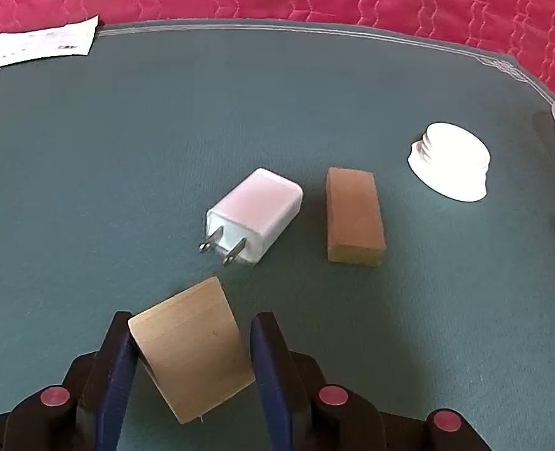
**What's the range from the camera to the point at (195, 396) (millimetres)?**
104 mm

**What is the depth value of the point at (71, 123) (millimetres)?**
255 mm

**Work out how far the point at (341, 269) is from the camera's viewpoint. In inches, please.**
7.5 in

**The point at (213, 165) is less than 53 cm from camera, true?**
Yes

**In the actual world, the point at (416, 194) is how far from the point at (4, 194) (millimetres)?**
260 mm

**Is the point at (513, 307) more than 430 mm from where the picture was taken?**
No

